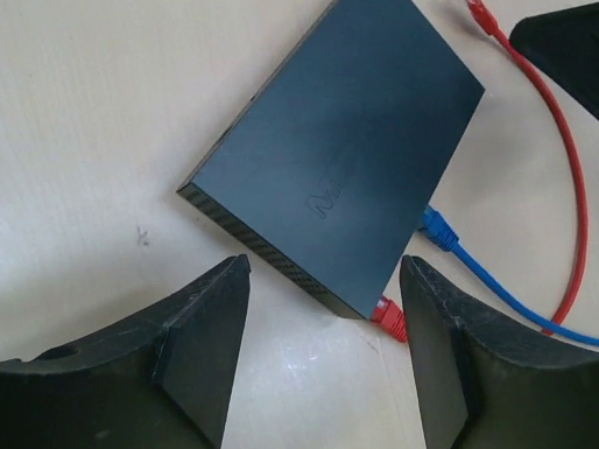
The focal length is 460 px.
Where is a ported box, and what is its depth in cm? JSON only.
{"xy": [322, 177], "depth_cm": 20.3}
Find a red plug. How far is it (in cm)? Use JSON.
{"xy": [387, 315], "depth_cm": 22.7}
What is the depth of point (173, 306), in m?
0.100
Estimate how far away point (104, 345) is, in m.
0.077
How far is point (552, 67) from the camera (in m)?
0.196
